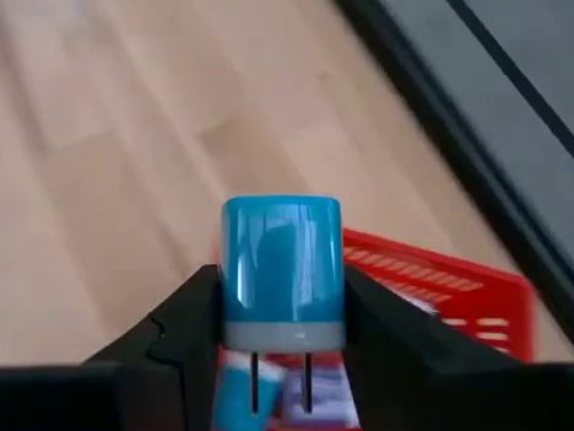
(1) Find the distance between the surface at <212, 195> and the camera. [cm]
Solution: Roughly 23.4 cm from the viewpoint.
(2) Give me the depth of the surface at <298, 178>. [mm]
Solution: Depth: 253 mm.
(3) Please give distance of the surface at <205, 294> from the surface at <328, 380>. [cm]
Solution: About 11.1 cm, straight-line.
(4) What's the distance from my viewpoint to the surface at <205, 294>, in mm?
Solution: About 84 mm.
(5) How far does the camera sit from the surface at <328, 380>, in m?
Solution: It's roughly 0.174 m from the lens.
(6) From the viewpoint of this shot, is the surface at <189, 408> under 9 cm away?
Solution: yes
